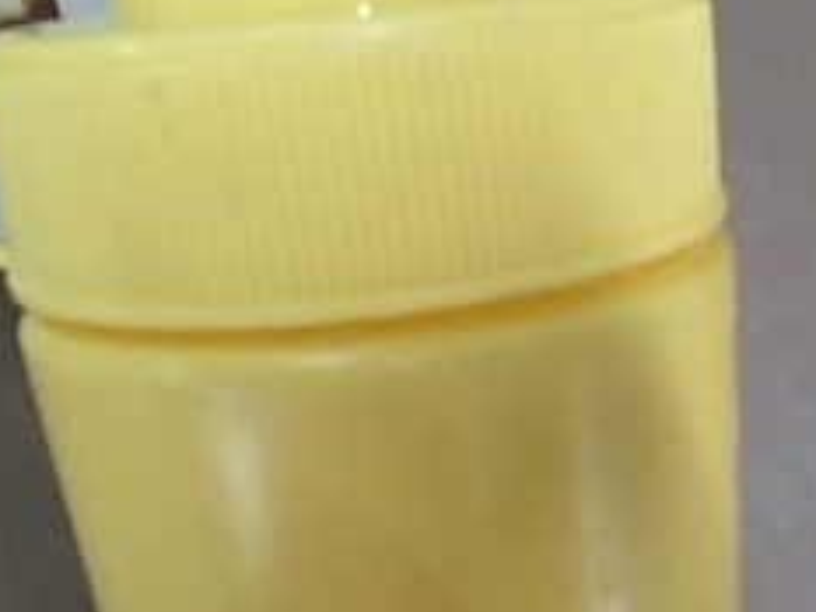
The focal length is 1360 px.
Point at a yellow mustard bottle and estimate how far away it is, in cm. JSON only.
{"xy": [365, 194], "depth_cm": 7.5}
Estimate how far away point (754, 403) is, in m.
0.331
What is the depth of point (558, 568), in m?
0.086
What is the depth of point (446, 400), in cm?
8.0
